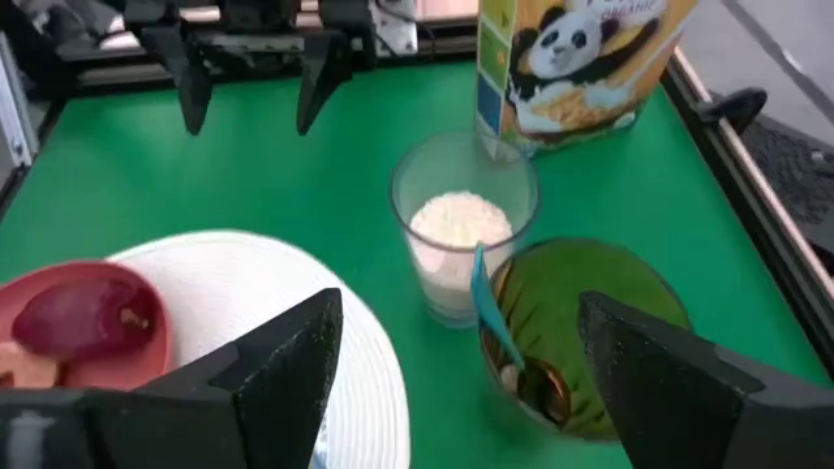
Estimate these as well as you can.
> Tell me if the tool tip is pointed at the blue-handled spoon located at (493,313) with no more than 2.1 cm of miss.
No
